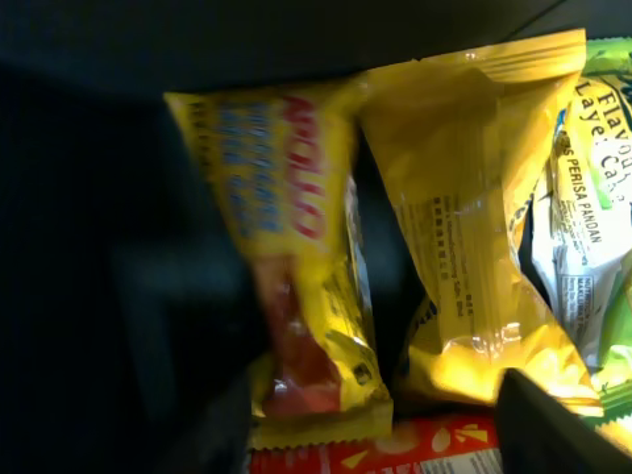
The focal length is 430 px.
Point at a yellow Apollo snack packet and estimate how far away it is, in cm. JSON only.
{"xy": [269, 136], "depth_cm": 10.6}
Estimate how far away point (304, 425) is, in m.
0.114
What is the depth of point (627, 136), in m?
0.123
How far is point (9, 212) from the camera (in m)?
0.080
